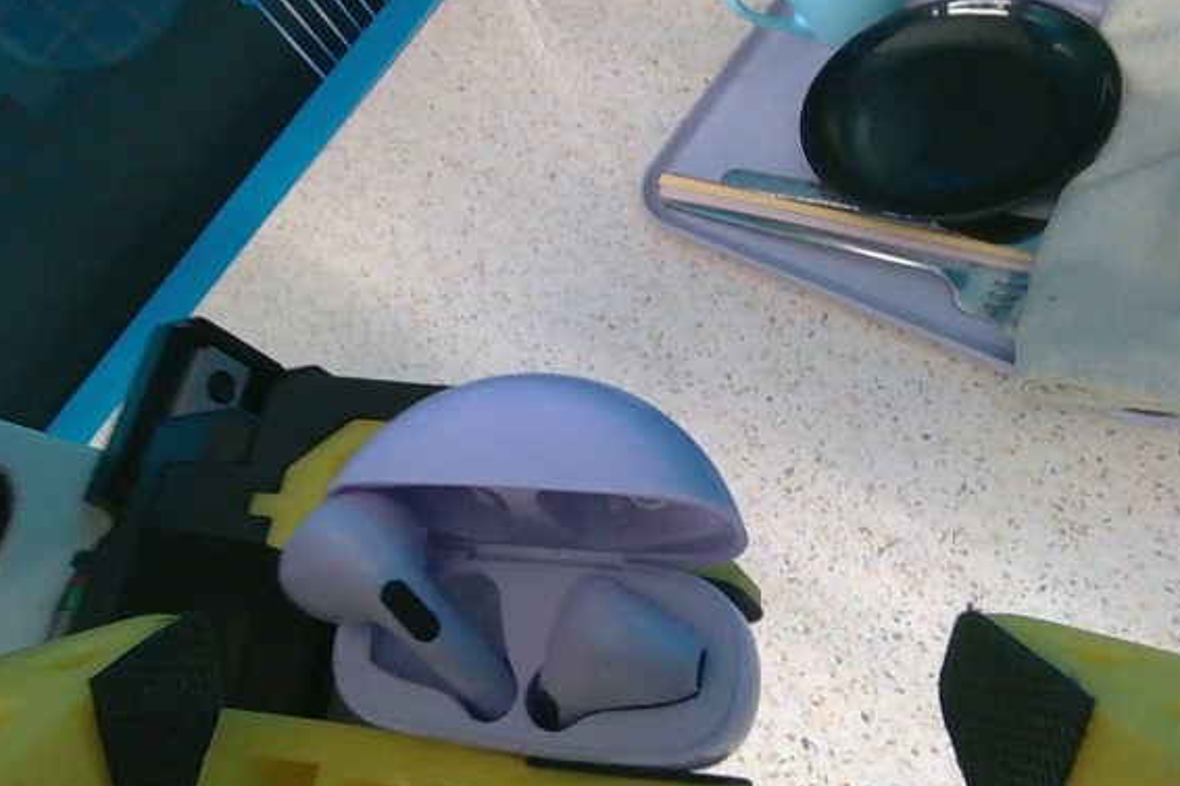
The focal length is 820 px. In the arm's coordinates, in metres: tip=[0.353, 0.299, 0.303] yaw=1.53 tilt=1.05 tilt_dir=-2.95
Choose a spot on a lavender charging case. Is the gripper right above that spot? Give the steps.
Lavender charging case: pixel (686, 732)
Going straight down, the gripper lands at: (575, 655)
Offset right in the image ≈ 0.012 m
Offset up in the image ≈ -0.009 m
Image right, in the arm's axes = (cos(yaw), sin(yaw)) = (cos(1.53), sin(1.53)) = (0.041, 0.999)
Image up, in the arm's axes = (-sin(yaw), cos(yaw)) = (-0.999, 0.041)
Move = offset right × image right + offset up × image up = 0.012 × (0.041, 0.999) + (-0.009) × (-0.999, 0.041) = (0.009, 0.012) m
Goal = tip + move = (0.353, 0.299) + (0.009, 0.012) = (0.362, 0.311) m
Distance to move = √(0.009² + 0.012²) = 0.015 m
Lined up (within 0.02 m)? 0.015 < 0.02, so yes
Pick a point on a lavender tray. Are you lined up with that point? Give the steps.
Lavender tray: pixel (726, 230)
Going straight down, the gripper lands at: (575, 655)
Offset right in the image ≈ -0.015 m, ignoring height (the point only appears right of the landing spot because of the viewpoint)
Offset up in the image ≈ 0.280 m
Image right, in the arm's axes = (cos(yaw), sin(yaw)) = (cos(1.53), sin(1.53)) = (0.041, 0.999)
Image up, in the arm's axes = (-sin(yaw), cos(yaw)) = (-0.999, 0.041)
Move = offset right × image right + offset up × image up = -0.015 × (0.041, 0.999) + 0.280 × (-0.999, 0.041) = (-0.280, -0.004) m
Goal = tip + move = (0.353, 0.299) + (-0.280, -0.004) = (0.073, 0.295) m
Distance to move = √((-0.280)² + (-0.004)²) = 0.280 m
Lined up (within 0.02 m)? 0.280 ≥ 0.02, so no
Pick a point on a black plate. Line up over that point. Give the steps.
Black plate: pixel (957, 103)
Going straight down, the gripper lands at: (575, 655)
Offset right in the image ≈ 0.115 m
Offset up in the image ≈ 0.313 m
Image right, in the arm's axes = (cos(yaw), sin(yaw)) = (cos(1.53), sin(1.53)) = (0.041, 0.999)
Image up, in the arm's axes = (-sin(yaw), cos(yaw)) = (-0.999, 0.041)
Move = offset right × image right + offset up × image up = 0.115 × (0.041, 0.999) + 0.313 × (-0.999, 0.041) = (-0.308, 0.128) m
Goal = tip + move = (0.353, 0.299) + (-0.308, 0.128) = (0.045, 0.427) m
Distance to move = √((-0.308)² + 0.128²) = 0.334 m
Lined up before the move (within 0.02 m)? 0.334 ≥ 0.02, so no
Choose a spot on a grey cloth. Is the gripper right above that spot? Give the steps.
Grey cloth: pixel (1145, 199)
Going straight down, the gripper lands at: (575, 655)
Offset right in the image ≈ 0.164 m
Offset up in the image ≈ 0.210 m
Image right, in the arm's axes = (cos(yaw), sin(yaw)) = (cos(1.53), sin(1.53)) = (0.041, 0.999)
Image up, in the arm's axes = (-sin(yaw), cos(yaw)) = (-0.999, 0.041)
Move = offset right × image right + offset up × image up = 0.164 × (0.041, 0.999) + 0.210 × (-0.999, 0.041) = (-0.203, 0.172) m
Goal = tip + move = (0.353, 0.299) + (-0.203, 0.172) = (0.150, 0.471) m
Distance to move = √((-0.203)² + 0.172²) = 0.266 m
Lined up (within 0.02 m)? 0.266 ≥ 0.02, so no
